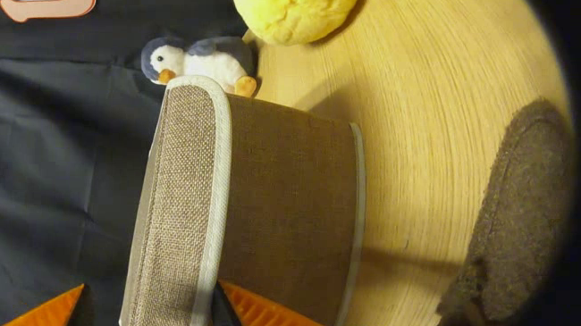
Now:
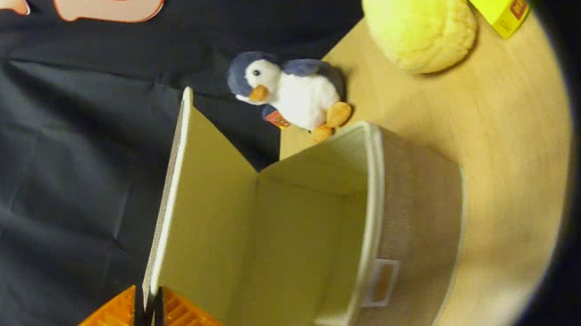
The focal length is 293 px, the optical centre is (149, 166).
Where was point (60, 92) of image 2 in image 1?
[28, 83]
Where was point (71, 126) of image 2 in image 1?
[40, 114]
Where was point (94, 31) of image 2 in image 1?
[46, 27]
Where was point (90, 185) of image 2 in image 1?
[61, 166]
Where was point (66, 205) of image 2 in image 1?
[41, 186]
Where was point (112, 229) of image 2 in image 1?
[82, 204]
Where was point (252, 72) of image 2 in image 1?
[156, 58]
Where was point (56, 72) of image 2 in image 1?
[23, 66]
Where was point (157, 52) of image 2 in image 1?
[105, 39]
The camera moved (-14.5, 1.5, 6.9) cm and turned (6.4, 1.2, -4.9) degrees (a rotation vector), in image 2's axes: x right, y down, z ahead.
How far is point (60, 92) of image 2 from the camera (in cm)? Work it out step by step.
In image 1: (28, 83)
Lens distortion: too large to triangulate
Estimated depth ≈ 100.8 cm
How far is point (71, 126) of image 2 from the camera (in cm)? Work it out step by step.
In image 1: (40, 114)
Lens distortion: too large to triangulate
Estimated depth ≈ 96.3 cm
